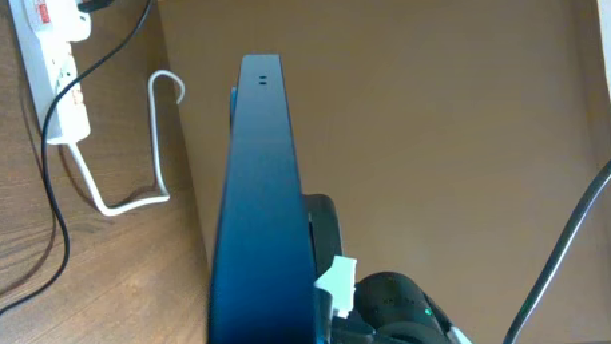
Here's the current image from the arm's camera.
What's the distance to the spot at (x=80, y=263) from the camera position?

Somewhere near 45.2cm.

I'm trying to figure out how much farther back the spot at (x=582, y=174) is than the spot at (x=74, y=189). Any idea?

36.3cm more distance.

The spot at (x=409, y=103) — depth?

84.7cm, roughly.

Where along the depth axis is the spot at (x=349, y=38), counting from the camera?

The spot at (x=349, y=38) sits about 85.1cm away.

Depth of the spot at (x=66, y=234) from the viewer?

About 43.3cm.

